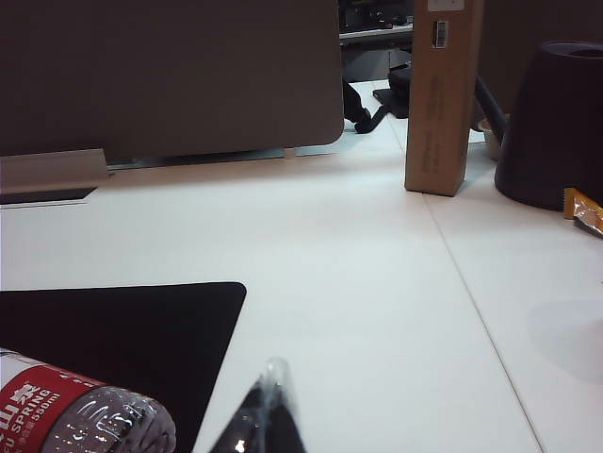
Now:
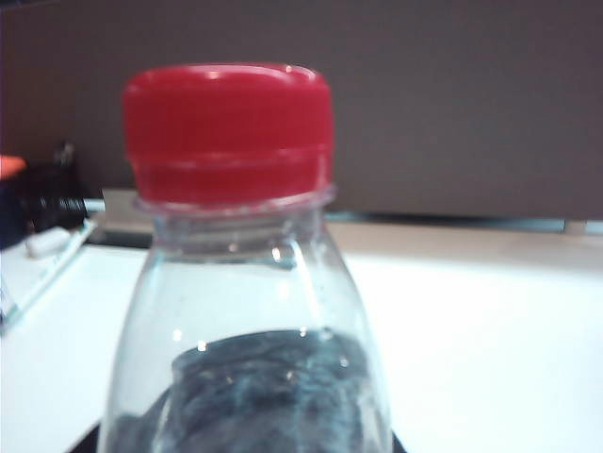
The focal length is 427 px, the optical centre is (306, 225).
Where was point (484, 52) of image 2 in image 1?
[199, 28]
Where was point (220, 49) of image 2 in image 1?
out of view
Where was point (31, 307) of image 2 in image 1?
out of view
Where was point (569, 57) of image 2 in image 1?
[253, 31]
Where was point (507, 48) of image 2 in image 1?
[213, 25]
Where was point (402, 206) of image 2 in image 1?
[174, 146]
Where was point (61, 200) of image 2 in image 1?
out of view
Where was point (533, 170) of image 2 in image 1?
[253, 111]
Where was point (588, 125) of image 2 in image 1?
[277, 78]
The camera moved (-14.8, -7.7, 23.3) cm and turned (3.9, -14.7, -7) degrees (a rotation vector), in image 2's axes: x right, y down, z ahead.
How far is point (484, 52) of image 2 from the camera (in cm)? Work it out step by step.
Same point in image 1: (199, 28)
Lens distortion: small
Corrected for the turn = (199, 28) rotated by (-3.9, 14.7, 7) degrees = (333, 62)
Parallax in x = 333 − 484 = -151 px
Pixels from centre = 333 − 306 = 27 px
Depth = (focal length × move right − pixels from centre × move ahead) / parallax = (427 × (-14.8) − 27 × 23.3) / (-151) = (-6319.6 − 629.1) / (-151) = -6948.7 / (-151) = 46.0 cm
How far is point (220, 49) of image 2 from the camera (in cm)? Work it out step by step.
Same point in image 1: out of view, so can't triangulate
Depth ≈ 56.1 cm
